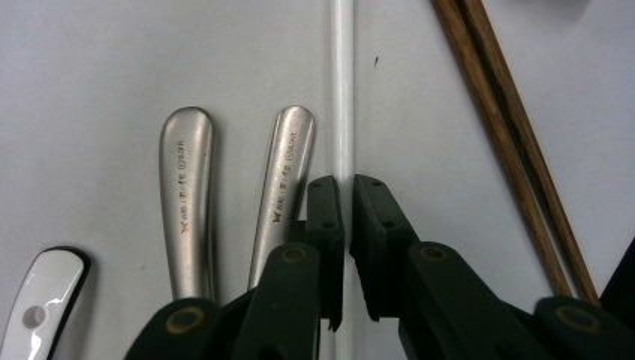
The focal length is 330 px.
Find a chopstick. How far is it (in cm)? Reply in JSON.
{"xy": [462, 14], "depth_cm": 10.9}
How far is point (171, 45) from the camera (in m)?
0.107
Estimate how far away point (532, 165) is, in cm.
11.0
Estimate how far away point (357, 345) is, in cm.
10.9
